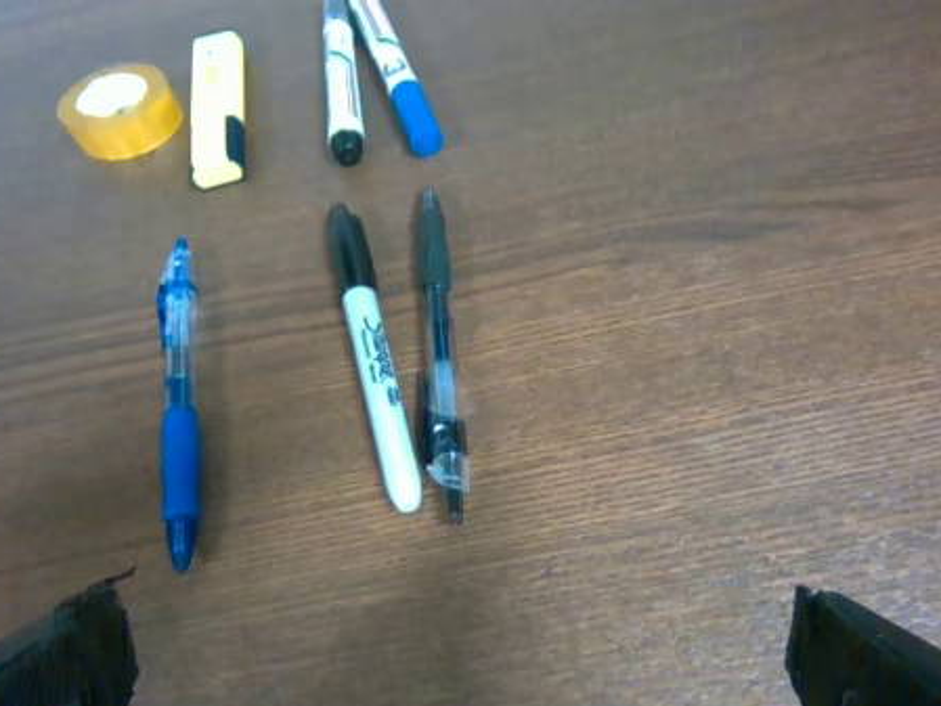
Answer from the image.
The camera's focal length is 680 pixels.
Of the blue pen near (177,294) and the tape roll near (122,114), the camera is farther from the tape roll.
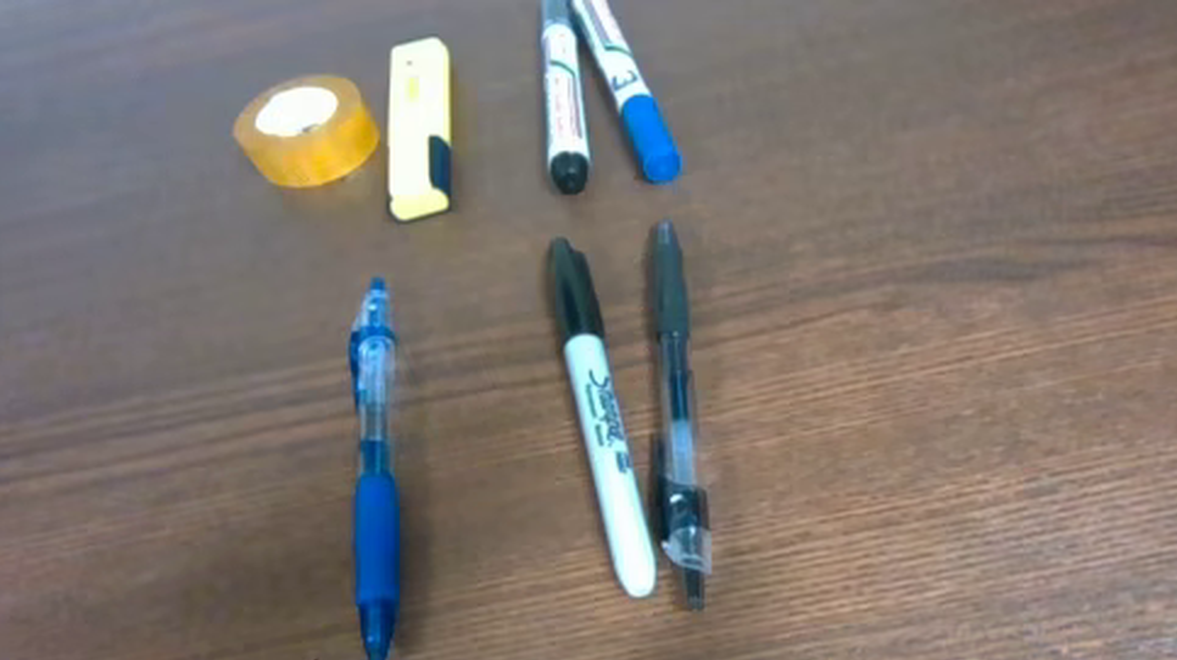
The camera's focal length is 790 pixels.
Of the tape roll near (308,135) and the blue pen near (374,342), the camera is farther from the tape roll.
